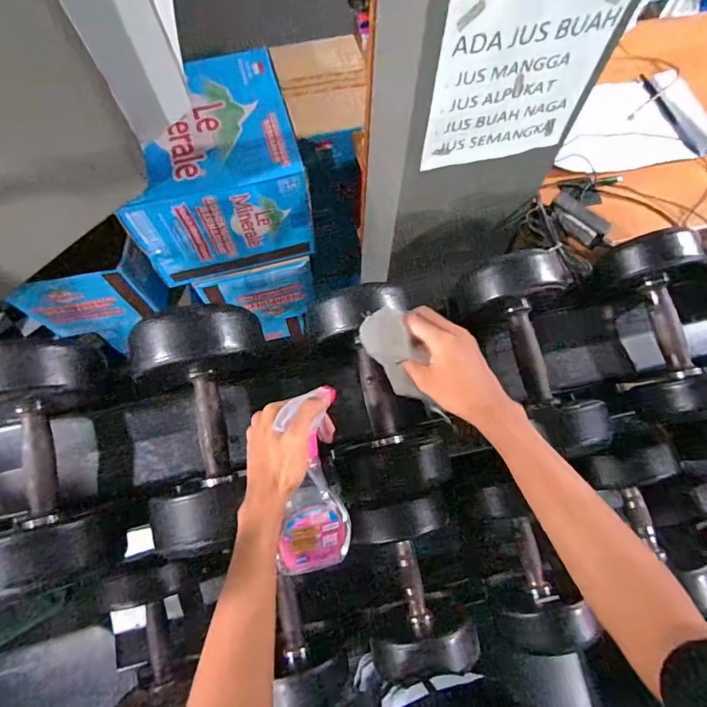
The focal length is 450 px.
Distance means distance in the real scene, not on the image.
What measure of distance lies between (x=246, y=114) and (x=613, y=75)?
2.716 ft

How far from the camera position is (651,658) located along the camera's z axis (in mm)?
365

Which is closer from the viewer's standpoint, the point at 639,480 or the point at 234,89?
the point at 639,480

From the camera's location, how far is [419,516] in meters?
0.73

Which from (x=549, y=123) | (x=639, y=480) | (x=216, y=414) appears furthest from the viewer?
(x=639, y=480)

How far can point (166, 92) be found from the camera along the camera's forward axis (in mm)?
674

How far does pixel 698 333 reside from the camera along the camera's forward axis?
67.5cm

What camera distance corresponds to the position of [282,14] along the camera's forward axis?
78.0cm

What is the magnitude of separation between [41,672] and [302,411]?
4.198ft

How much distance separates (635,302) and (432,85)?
1.343ft

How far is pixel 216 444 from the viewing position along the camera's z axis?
1.797 feet

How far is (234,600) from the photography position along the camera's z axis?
1.219 feet

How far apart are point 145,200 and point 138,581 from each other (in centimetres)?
63.5

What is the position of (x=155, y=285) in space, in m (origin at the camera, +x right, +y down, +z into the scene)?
(-0.451, -0.156, 1.027)

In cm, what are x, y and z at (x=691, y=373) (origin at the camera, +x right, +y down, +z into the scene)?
(44.5, 2.7, 59.4)

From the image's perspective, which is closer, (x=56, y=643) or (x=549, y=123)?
(x=549, y=123)

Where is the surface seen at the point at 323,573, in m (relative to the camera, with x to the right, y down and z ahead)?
(-0.052, 0.378, 0.775)

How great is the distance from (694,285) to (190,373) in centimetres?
73.2

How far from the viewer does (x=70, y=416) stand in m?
0.58

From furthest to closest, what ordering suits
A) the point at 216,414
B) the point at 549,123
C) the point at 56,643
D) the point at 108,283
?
1. the point at 56,643
2. the point at 108,283
3. the point at 549,123
4. the point at 216,414

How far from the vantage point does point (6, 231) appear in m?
0.78

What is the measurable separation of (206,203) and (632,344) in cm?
74.8
